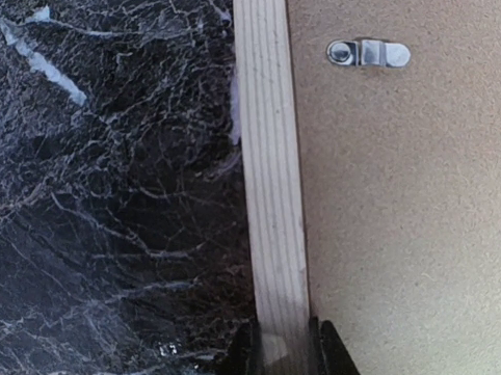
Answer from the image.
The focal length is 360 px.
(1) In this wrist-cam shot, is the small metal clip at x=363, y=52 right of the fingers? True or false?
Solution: True
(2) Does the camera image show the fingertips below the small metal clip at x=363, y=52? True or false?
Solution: True.
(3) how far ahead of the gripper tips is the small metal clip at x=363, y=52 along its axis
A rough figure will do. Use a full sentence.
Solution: Depth-wise, along the approach, the small metal clip at x=363, y=52 lies in front of the fingers by 4 cm.
